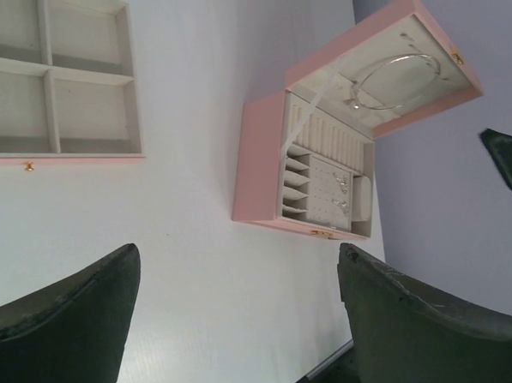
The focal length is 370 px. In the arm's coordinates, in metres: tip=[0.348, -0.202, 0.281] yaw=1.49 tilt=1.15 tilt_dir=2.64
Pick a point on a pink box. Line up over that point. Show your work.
Pink box: at (388, 76)
Going straight down, the gripper lands at: (46, 248)
Error right in the picture ≈ 0.362 m
Error up in the picture ≈ 0.226 m
Picture right, in the arm's axes = (cos(yaw), sin(yaw)) = (cos(1.49), sin(1.49)) = (0.081, 0.997)
Picture up, in the arm's axes = (-sin(yaw), cos(yaw)) = (-0.997, 0.081)
Move = error right · picture right + error up · picture up = 0.362 · (0.081, 0.997) + 0.226 · (-0.997, 0.081) = (-0.196, 0.379) m
New position = tip + move = (0.348, -0.202) + (-0.196, 0.379) = (0.152, 0.177) m
Length of the move = √((-0.196)² + 0.379²) = 0.427 m
Lined up already (within 0.02 m)? 0.427 ≥ 0.02, so no
